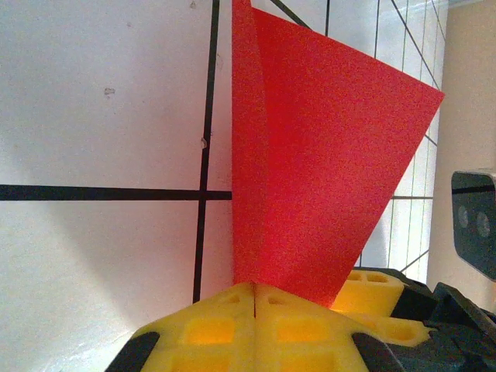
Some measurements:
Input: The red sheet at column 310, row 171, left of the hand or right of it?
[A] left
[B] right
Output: B
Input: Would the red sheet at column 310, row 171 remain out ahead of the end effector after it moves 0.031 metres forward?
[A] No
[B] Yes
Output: B
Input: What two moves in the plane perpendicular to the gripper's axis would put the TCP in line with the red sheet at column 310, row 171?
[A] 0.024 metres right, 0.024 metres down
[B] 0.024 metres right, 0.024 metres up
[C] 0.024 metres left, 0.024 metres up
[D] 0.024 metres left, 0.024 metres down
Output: B
